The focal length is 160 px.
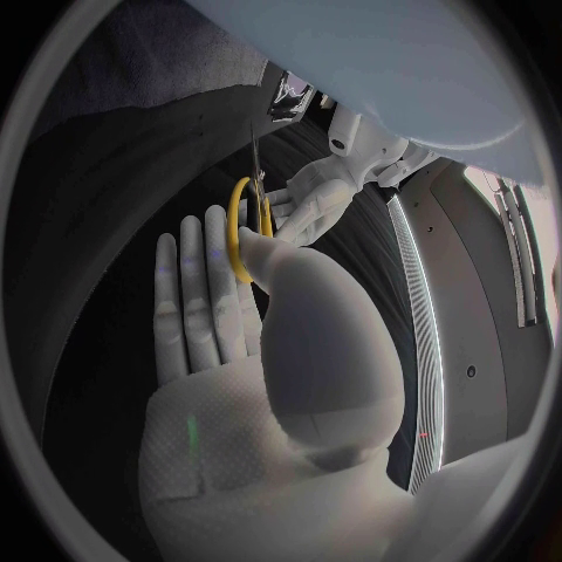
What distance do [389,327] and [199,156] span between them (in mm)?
1264

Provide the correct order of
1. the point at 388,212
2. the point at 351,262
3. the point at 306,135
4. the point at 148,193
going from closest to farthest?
the point at 148,193
the point at 351,262
the point at 306,135
the point at 388,212

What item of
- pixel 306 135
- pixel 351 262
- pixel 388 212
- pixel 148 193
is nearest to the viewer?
pixel 148 193

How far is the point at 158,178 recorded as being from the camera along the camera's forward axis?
0.137 m

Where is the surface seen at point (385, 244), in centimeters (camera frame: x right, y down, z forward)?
(116.0, -30.8, 141.5)

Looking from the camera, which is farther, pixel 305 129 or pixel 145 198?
pixel 305 129

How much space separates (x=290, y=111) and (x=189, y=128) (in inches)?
13.41

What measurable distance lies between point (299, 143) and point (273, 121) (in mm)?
1077

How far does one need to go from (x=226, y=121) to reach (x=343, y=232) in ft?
3.196

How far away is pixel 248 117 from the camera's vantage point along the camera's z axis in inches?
9.03

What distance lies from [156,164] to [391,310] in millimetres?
1410

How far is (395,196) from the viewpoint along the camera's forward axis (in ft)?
6.589

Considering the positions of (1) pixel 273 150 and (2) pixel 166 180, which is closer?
(2) pixel 166 180

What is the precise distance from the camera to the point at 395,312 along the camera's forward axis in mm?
1059

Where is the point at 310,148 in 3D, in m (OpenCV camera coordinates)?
(0.321, -0.985, 1.248)

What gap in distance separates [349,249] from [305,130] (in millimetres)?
1234

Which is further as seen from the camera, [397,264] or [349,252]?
[397,264]

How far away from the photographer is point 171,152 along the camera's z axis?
133 mm

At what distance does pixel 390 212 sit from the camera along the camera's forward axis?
6.662 ft

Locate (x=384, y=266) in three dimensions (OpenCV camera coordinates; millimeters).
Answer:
(962, -100, 1203)

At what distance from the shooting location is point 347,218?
1.108 meters

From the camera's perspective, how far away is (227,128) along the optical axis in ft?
0.653

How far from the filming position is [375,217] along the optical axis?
4.972 feet
